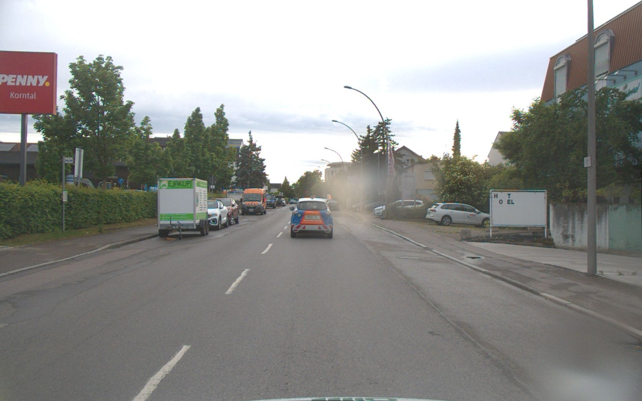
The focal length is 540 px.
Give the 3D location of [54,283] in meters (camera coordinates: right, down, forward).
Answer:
(-5.08, 1.54, 10.07)

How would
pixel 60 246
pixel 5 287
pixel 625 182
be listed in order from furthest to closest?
pixel 625 182 > pixel 60 246 > pixel 5 287

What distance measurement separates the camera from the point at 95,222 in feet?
77.1

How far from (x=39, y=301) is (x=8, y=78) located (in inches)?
511

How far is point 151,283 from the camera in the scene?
999 cm

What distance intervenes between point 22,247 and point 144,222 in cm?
1376

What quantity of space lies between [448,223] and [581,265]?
21.4 meters

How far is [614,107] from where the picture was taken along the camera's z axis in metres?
24.0

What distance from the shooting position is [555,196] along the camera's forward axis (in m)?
25.3

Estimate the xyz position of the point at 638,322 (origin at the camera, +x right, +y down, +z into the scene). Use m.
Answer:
(4.17, 1.60, 7.20)

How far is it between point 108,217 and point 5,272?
13.8 meters

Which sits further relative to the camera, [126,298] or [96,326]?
[126,298]

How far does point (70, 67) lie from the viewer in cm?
2354

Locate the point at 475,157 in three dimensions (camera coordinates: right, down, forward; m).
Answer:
(12.93, -3.25, 46.64)

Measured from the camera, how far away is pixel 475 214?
35.1 m

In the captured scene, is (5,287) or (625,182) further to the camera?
(625,182)

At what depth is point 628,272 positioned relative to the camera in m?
12.7

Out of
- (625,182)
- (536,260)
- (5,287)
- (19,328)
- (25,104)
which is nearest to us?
(19,328)

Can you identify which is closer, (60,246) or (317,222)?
(60,246)

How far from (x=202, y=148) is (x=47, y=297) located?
123 ft

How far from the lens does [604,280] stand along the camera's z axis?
1065 centimetres

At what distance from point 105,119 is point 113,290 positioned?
692 inches

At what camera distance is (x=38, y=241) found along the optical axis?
1734 centimetres
